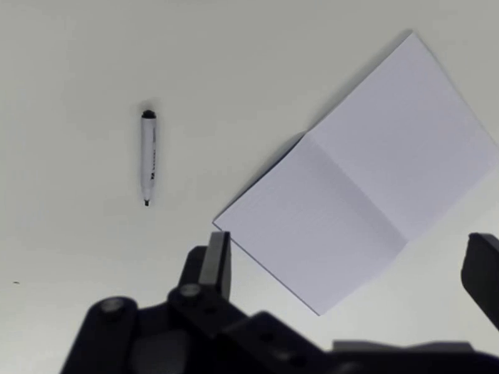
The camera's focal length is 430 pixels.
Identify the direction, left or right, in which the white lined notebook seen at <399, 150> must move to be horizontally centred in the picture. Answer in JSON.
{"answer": "left"}
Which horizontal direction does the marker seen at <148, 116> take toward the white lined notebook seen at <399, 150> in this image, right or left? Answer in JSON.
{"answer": "right"}
